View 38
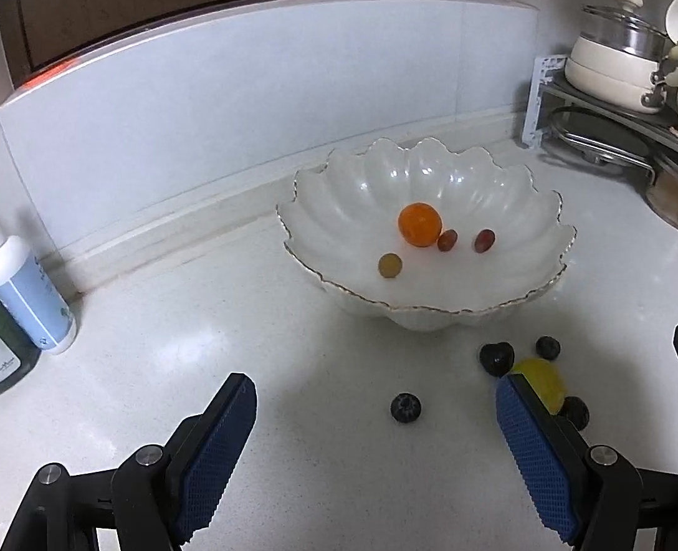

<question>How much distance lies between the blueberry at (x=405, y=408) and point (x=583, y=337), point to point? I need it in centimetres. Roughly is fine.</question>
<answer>about 19 cm</answer>
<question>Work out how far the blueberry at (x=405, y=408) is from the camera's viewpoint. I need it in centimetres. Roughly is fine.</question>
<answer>about 26 cm</answer>
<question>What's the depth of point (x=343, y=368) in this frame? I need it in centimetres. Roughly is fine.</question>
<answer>about 31 cm</answer>
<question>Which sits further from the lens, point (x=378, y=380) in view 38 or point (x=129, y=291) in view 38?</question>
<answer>point (x=129, y=291) in view 38</answer>
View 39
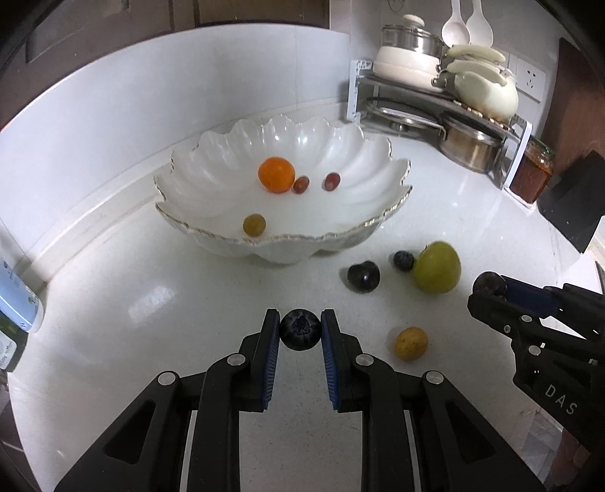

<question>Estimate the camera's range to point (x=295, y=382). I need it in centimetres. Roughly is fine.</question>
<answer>about 15 cm</answer>
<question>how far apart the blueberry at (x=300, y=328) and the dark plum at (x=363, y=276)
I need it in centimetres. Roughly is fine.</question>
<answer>about 10 cm</answer>
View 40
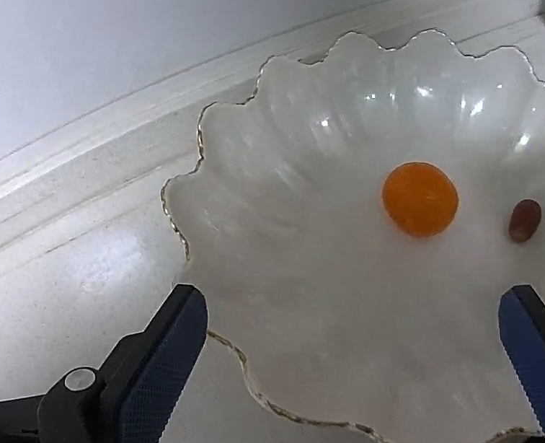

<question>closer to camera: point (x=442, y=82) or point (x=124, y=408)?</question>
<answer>point (x=124, y=408)</answer>
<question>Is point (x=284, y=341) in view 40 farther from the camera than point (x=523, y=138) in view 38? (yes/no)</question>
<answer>no</answer>
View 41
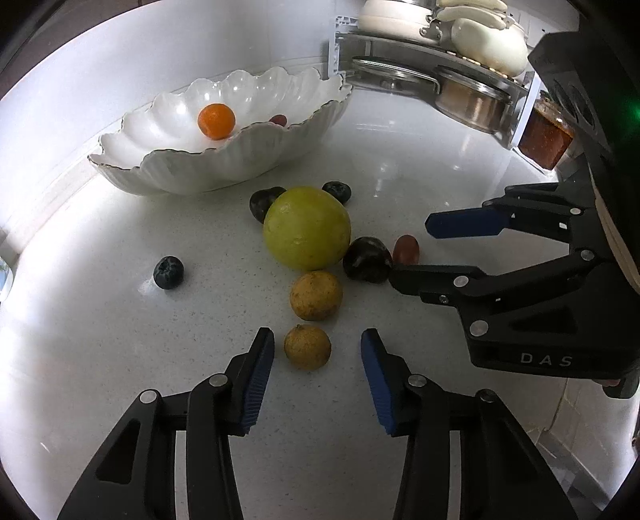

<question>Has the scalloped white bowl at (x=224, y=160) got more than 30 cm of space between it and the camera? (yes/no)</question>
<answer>no</answer>
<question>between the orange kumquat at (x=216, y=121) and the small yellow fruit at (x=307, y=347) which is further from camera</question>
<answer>the orange kumquat</answer>
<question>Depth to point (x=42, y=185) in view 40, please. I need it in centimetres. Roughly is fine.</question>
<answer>about 31 cm</answer>
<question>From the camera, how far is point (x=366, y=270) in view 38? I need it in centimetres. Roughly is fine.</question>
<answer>about 38 cm</answer>
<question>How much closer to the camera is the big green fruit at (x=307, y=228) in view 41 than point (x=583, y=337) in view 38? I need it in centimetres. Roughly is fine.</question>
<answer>18 cm</answer>
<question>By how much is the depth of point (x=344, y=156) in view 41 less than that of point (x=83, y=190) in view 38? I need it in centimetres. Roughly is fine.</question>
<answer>12 cm</answer>
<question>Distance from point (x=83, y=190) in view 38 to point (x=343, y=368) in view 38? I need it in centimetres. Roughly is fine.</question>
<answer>about 34 cm</answer>
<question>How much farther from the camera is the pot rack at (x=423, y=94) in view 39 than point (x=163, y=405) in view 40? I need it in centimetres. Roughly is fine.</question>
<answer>24 cm</answer>
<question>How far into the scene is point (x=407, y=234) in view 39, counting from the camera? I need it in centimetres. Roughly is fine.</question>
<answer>about 25 cm</answer>
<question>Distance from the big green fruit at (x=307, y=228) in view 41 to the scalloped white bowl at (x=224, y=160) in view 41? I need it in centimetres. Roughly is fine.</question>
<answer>about 8 cm</answer>
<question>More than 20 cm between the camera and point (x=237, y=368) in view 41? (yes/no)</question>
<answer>no</answer>
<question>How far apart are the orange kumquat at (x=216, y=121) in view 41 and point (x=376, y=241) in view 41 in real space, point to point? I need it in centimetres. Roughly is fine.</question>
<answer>about 22 cm</answer>
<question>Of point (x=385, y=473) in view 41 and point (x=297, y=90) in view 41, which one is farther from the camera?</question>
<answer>point (x=297, y=90) in view 41</answer>
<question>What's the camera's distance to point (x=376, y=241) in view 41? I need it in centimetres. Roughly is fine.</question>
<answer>about 14 cm</answer>
